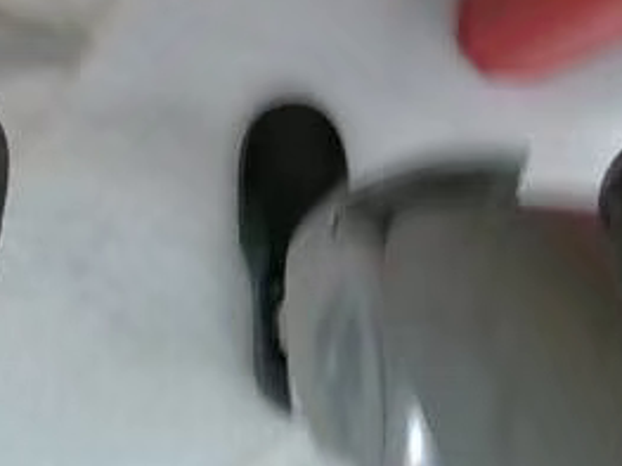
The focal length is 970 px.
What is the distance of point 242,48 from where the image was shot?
24.66 inches

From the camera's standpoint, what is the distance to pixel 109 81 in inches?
24.34

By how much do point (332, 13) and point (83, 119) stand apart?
17.8 centimetres

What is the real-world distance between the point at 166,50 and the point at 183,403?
0.747 feet

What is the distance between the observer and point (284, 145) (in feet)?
2.018

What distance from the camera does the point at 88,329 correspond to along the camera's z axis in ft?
2.034

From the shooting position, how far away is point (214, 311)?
62.8 centimetres

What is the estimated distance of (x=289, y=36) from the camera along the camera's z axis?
630 millimetres

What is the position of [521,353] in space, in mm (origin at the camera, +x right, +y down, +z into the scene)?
(24, 14, 118)

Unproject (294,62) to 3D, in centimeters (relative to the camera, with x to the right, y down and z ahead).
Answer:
(-1.1, -11.3, 63.0)

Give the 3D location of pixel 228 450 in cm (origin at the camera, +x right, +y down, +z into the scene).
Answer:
(-5.4, 13.7, 63.2)

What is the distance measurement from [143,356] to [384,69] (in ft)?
0.799

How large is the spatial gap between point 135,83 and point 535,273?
0.529 metres

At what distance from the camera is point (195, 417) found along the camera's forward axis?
629mm

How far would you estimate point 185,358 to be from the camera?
0.627m

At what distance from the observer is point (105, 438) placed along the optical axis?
2.043 ft

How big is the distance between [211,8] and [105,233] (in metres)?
0.163
